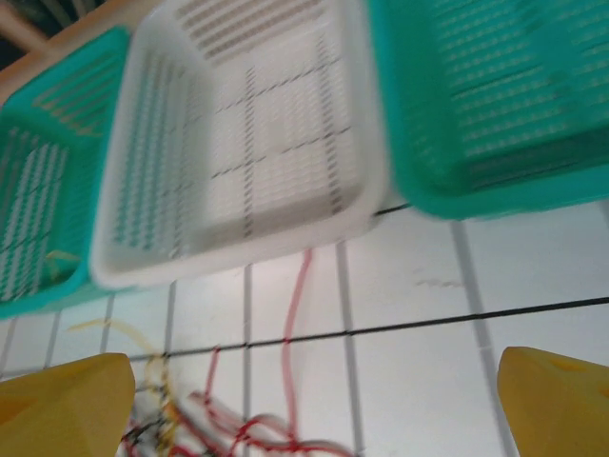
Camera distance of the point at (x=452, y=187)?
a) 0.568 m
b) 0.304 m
b) 0.304 m
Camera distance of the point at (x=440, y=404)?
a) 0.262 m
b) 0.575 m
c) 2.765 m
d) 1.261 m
a) 0.262 m
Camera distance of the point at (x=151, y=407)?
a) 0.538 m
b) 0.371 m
b) 0.371 m
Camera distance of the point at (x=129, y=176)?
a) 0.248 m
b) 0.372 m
b) 0.372 m
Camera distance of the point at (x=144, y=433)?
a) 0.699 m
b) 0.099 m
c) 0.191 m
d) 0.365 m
d) 0.365 m
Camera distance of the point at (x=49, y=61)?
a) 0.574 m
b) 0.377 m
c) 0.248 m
a) 0.574 m
